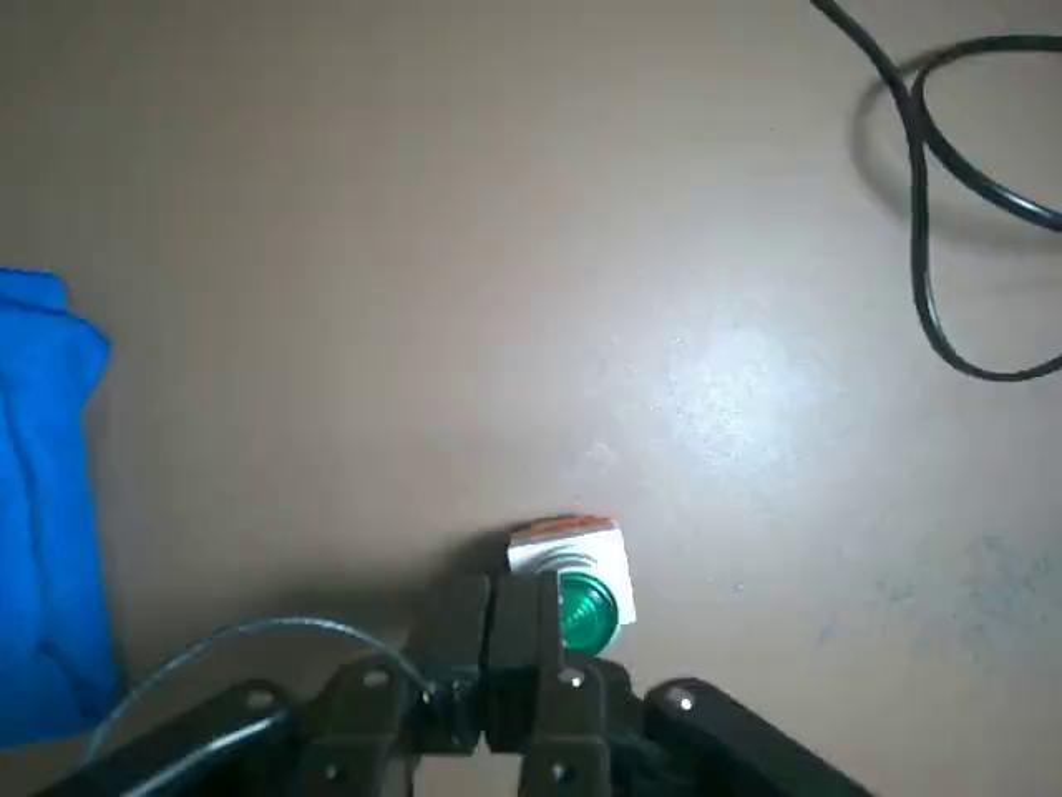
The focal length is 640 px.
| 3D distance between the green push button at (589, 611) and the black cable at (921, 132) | 0.194 metres |
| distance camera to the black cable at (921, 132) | 0.216 metres |
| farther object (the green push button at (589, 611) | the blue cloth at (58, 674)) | the blue cloth |
